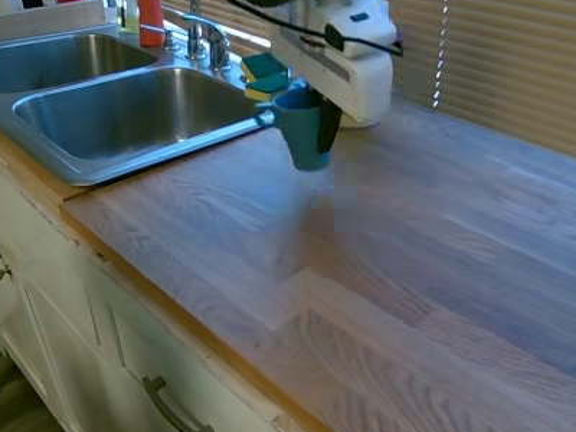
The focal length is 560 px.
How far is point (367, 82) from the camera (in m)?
0.588
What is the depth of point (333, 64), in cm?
63.3
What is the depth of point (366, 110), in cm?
60.8
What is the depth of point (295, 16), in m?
0.607
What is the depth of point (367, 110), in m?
0.607
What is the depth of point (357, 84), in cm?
60.0
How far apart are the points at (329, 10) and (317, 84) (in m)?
0.108
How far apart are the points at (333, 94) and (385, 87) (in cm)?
7.2
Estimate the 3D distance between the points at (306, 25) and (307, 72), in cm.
8.7
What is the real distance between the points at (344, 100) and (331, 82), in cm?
2.7
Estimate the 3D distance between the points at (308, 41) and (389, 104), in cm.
11.5
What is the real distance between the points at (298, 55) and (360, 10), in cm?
11.8
